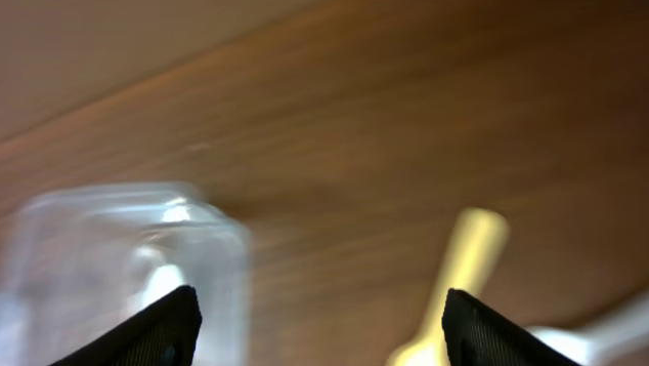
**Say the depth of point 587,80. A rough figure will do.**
26 cm

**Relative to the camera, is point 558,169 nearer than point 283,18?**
Yes

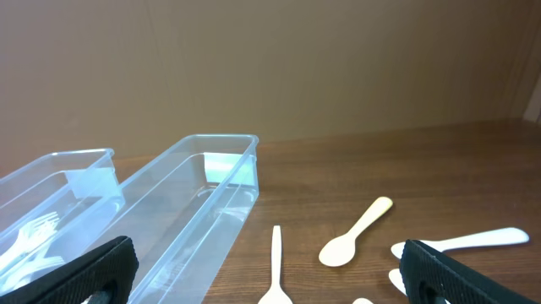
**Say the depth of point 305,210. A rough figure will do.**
40 cm

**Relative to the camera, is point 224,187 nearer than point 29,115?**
Yes

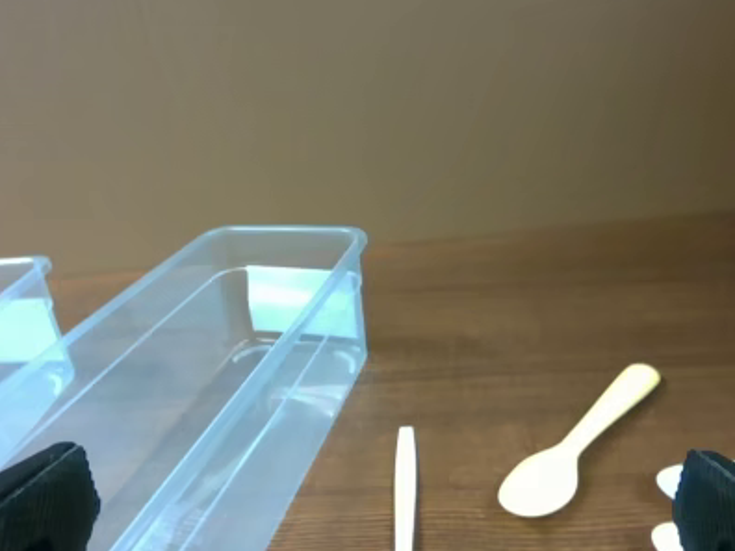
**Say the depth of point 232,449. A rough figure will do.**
27 cm

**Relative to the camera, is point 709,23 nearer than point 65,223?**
Yes

